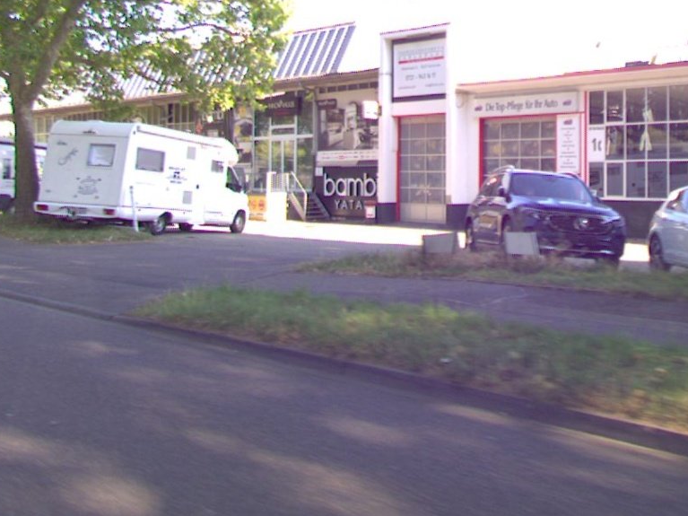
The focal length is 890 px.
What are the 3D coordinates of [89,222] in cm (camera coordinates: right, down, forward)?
(-632, -95, 2419)

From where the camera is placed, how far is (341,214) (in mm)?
38746

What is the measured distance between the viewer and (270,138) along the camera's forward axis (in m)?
42.3

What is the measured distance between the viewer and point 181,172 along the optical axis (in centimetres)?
2501

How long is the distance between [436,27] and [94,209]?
14.8m

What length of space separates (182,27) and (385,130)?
11134 mm

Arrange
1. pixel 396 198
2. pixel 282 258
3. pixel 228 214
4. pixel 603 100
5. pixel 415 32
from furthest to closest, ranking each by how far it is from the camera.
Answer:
1. pixel 396 198
2. pixel 415 32
3. pixel 603 100
4. pixel 228 214
5. pixel 282 258

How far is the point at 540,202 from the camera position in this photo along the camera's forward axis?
508 inches

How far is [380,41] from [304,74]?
12.7 feet

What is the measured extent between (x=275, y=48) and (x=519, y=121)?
39.7 feet

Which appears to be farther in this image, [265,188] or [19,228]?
[265,188]

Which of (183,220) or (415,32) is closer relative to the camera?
(183,220)

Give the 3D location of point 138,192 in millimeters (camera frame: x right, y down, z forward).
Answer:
(-4991, -1642, 23453)

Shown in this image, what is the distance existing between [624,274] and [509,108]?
21.1 meters

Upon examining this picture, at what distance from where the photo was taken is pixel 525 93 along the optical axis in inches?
1181

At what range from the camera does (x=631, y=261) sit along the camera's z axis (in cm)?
1121

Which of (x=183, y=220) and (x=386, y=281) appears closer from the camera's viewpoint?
(x=386, y=281)

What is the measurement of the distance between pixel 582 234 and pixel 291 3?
16109mm

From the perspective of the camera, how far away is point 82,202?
23.0 metres

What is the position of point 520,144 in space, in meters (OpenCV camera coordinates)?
(6.88, -4.30, 34.48)

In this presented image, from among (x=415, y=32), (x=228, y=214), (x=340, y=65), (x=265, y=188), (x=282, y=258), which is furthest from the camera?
(x=265, y=188)

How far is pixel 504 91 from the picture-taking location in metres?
30.9

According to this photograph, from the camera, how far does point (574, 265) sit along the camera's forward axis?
11472mm
